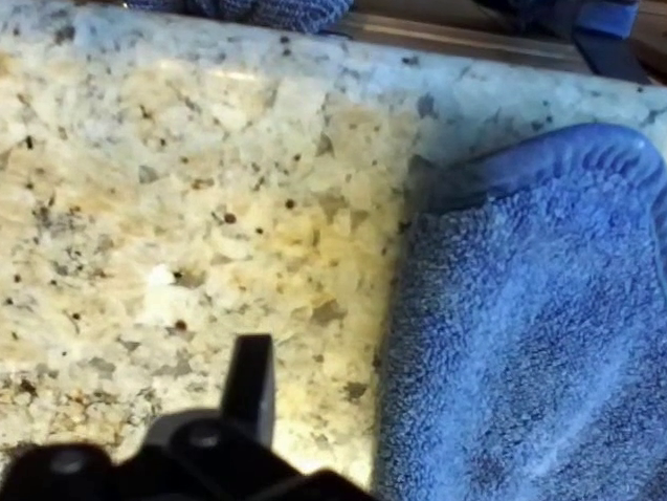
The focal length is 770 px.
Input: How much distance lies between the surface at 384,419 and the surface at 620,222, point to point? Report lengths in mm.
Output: About 109 millimetres apart.
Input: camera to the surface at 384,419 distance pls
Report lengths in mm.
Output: It's 283 millimetres away.
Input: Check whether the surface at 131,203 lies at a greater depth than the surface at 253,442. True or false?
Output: True
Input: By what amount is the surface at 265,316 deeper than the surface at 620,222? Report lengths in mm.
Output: 38 millimetres more distance.
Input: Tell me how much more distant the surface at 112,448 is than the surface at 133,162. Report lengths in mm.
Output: Estimated 49 millimetres.
